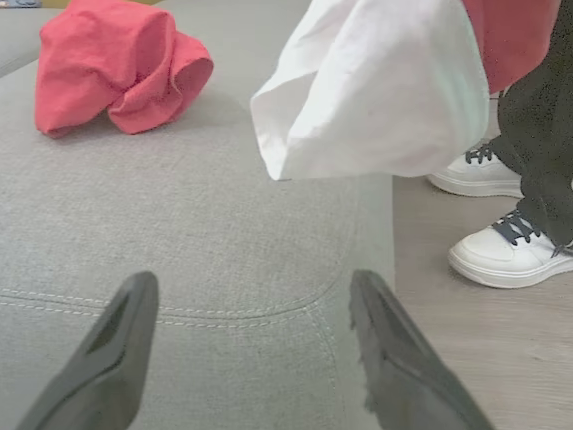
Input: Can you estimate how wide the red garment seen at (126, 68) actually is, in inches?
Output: Around 5.4 in across.
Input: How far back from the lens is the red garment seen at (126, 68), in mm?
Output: Depth: 396 mm.
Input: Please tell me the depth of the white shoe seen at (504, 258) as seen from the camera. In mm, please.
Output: 777 mm.
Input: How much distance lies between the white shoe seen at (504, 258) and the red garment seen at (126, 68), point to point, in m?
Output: Around 0.647 m.
